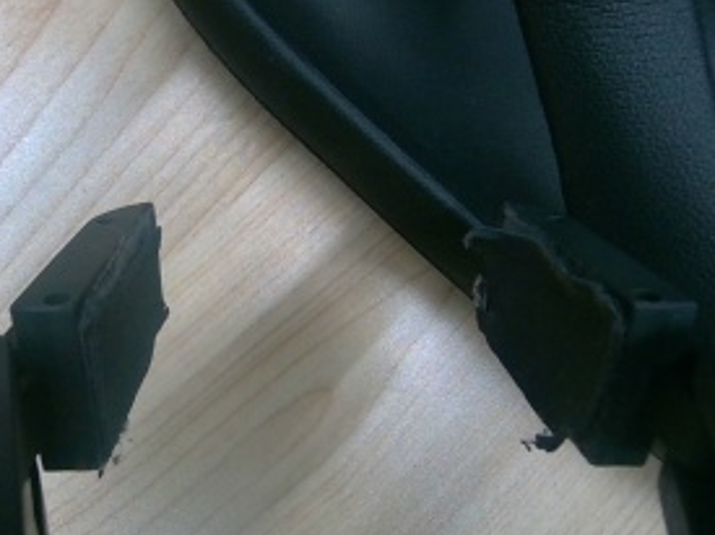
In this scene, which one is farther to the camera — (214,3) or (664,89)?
(214,3)

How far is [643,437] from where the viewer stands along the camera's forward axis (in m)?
0.08

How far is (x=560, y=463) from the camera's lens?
0.484ft

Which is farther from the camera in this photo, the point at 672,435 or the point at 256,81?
the point at 256,81

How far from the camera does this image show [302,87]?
0.12 meters

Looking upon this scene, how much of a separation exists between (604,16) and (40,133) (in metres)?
0.12

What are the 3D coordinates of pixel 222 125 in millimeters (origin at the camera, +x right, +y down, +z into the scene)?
(-33, -34, 133)

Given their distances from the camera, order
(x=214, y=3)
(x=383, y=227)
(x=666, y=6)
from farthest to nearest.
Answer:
(x=383, y=227), (x=214, y=3), (x=666, y=6)

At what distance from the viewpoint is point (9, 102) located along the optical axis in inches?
4.79

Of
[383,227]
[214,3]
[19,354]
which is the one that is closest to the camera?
[19,354]

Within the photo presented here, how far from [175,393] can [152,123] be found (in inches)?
2.52

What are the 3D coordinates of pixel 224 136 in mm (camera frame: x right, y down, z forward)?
(-32, -32, 133)

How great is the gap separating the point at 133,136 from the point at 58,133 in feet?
0.06

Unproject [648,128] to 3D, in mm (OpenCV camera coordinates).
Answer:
(48, -23, 100)

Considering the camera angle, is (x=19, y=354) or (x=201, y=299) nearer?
(x=19, y=354)

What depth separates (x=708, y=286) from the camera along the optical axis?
103mm

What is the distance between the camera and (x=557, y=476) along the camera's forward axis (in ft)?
0.48

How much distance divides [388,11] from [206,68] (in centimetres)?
4.5

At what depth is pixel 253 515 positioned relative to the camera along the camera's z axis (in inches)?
5.10

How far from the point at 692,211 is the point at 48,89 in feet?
0.44

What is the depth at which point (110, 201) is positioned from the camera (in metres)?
0.13

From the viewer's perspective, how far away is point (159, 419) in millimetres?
126

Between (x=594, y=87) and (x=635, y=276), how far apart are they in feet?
0.12
